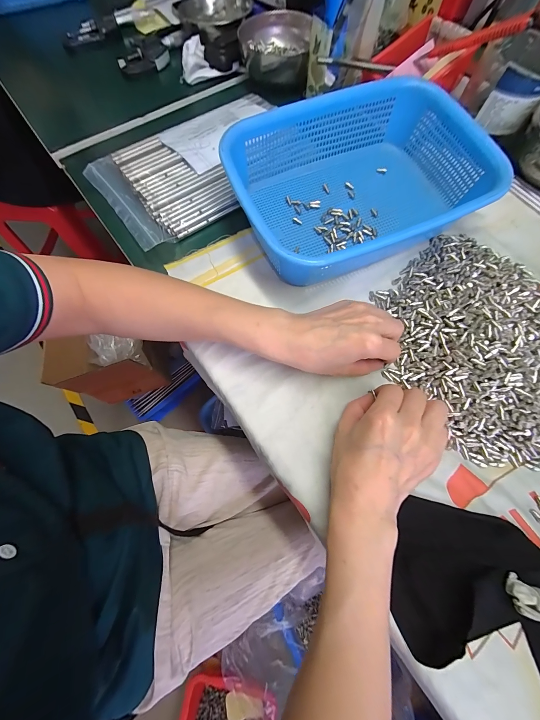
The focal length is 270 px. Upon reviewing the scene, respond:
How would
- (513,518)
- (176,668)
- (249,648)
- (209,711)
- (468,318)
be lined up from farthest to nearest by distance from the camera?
1. (209,711)
2. (249,648)
3. (176,668)
4. (468,318)
5. (513,518)

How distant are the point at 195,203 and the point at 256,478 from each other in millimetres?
428

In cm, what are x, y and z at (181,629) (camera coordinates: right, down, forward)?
(-10.7, 32.8, 33.1)

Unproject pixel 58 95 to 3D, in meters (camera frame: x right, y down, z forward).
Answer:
(-0.457, -0.571, 0.587)

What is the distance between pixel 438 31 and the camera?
39.9 cm

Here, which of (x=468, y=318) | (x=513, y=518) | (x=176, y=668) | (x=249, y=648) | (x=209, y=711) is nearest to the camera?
(x=513, y=518)

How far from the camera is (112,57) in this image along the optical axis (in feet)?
1.680

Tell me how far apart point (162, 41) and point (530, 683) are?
94.6 centimetres

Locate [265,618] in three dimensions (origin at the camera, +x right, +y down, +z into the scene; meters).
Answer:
(-0.011, 0.663, 0.698)

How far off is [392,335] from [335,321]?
5.6cm

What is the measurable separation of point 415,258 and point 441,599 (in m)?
0.336

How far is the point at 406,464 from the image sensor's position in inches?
8.03

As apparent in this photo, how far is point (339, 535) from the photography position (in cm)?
20.1

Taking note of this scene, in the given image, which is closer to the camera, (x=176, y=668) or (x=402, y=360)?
(x=402, y=360)

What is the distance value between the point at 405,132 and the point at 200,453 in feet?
1.810

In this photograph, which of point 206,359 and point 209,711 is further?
point 209,711

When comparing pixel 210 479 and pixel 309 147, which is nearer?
pixel 309 147

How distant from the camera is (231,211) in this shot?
0.364 m

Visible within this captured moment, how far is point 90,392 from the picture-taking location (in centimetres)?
68.1

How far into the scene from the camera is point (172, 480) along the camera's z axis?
0.410 metres

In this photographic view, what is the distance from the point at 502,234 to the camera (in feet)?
1.129

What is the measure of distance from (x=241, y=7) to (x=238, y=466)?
823 mm

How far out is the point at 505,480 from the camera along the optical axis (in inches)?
9.76
